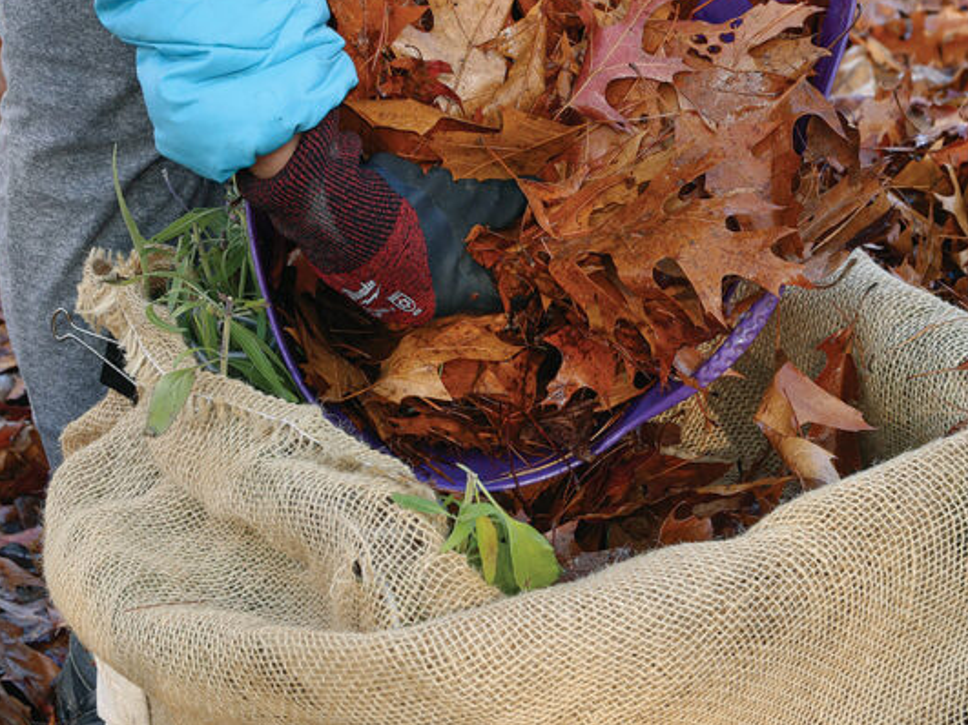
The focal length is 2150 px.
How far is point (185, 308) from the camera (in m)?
1.174
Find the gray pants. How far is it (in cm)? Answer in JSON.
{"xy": [97, 64], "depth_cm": 120.4}
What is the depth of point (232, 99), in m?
1.061
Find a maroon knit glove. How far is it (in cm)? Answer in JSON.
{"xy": [385, 224], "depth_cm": 112.3}
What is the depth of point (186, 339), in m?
1.172
